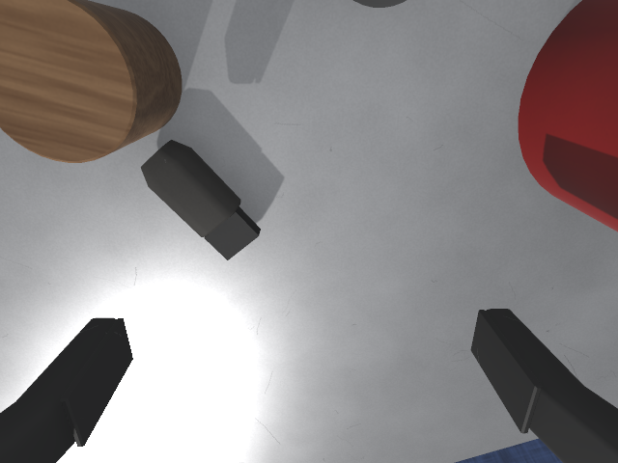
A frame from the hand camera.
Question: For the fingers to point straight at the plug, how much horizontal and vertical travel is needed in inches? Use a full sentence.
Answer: Lining up the fingers on the plug means moving them 1.3in to the left and 1.2in up.

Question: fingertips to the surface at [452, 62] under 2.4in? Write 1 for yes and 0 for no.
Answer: 0

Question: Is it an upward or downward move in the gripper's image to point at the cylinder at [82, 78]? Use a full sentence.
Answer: Judging by the wrist camera, the tool tip reaches alignment with the cylinder at [82, 78] by moving up.

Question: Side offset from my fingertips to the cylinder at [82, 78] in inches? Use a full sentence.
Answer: The left-right offset of the cylinder at [82, 78] with respect to the end effector is 2.0in to the left.

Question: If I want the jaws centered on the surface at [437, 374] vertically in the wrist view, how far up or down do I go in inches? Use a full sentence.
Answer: In tool coordinates, the vertical delta from the gripper's pointing axis to the surface at [437, 374] is 2.4in down.

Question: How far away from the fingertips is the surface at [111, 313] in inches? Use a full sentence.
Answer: The distance separating the surface at [111, 313] from the fingertips is 3.9in.

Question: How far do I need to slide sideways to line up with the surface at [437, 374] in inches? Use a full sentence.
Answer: For the fingers to line up with the surface at [437, 374], the hand should shift 2.5in to the right.

